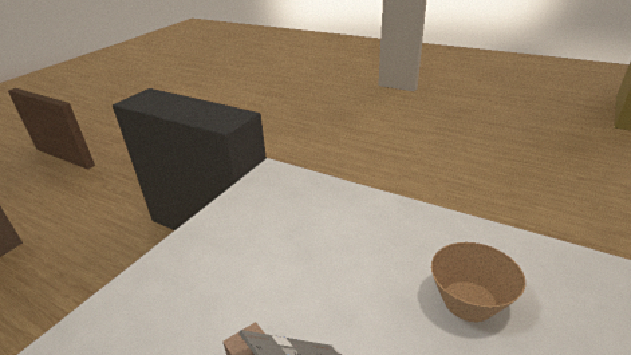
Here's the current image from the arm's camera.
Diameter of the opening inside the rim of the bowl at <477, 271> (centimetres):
15
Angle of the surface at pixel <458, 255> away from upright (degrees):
22
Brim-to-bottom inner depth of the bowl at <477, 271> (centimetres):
7
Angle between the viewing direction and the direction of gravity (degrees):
57
